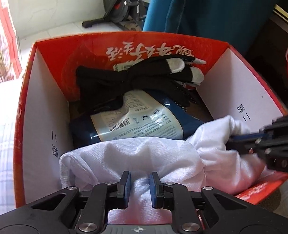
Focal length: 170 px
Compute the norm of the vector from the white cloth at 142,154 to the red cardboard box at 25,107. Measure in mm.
111
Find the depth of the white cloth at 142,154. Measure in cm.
15.8
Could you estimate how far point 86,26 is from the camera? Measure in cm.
145.6
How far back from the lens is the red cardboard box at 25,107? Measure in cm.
11.9
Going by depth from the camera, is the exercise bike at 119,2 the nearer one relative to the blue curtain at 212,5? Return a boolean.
False
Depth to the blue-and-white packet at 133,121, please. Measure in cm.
19.7
